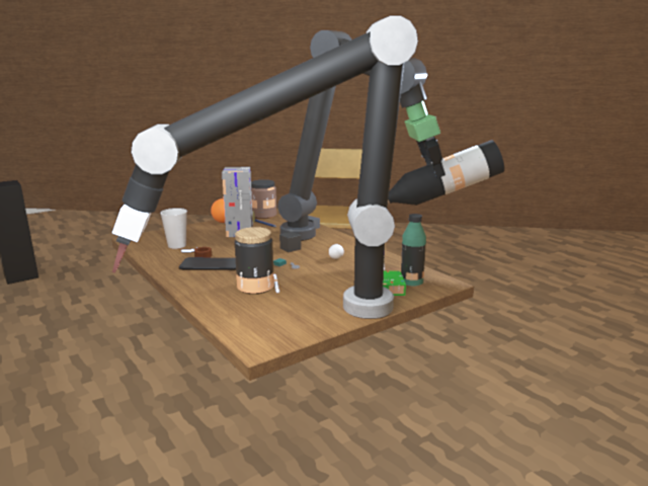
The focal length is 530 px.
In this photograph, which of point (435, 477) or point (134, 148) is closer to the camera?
point (134, 148)

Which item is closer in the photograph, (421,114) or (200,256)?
(421,114)

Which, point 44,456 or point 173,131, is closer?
point 173,131

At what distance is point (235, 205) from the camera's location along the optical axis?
1.568 metres

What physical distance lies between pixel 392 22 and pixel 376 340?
2092mm

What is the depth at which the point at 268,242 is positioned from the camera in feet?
3.885

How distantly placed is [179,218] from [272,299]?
45.5 centimetres

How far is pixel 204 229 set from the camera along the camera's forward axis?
167.6 centimetres

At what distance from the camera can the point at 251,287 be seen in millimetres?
1194

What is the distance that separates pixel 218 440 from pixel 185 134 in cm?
147.4

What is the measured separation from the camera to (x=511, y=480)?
1.861m

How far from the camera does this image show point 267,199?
5.777ft

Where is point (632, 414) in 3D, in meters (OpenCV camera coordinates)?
(1.283, 0.714, 2.202)

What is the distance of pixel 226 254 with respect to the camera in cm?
145.5

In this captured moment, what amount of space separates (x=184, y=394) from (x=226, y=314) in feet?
4.625

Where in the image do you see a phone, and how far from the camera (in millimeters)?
(208, 263), 1367 millimeters

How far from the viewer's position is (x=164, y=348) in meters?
2.727

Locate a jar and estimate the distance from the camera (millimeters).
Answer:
(254, 260), 1173 millimeters

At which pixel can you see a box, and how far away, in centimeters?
(237, 199), 156.4 centimeters

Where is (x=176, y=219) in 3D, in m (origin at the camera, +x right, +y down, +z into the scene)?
(-0.409, -0.066, 1.471)
